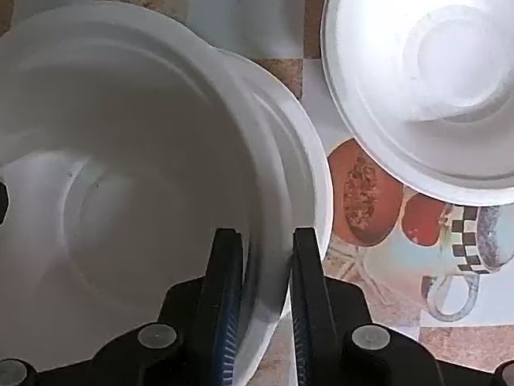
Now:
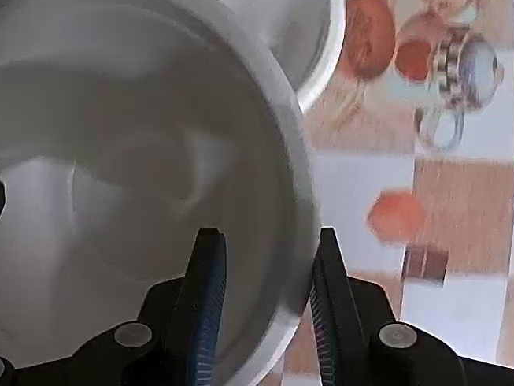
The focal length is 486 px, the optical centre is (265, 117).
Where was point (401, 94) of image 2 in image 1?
[406, 256]
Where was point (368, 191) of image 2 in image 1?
hidden
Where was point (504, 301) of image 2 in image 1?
out of view
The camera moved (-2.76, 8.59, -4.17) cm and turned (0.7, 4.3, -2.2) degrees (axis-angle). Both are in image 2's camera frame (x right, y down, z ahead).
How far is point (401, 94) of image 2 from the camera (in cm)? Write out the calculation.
In image 1: (406, 256)
Lens distortion: too large to triangulate
Estimated depth ≈ 26.5 cm
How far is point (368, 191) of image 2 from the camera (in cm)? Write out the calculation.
In image 1: hidden, so can't triangulate
Estimated depth ≈ 26.1 cm
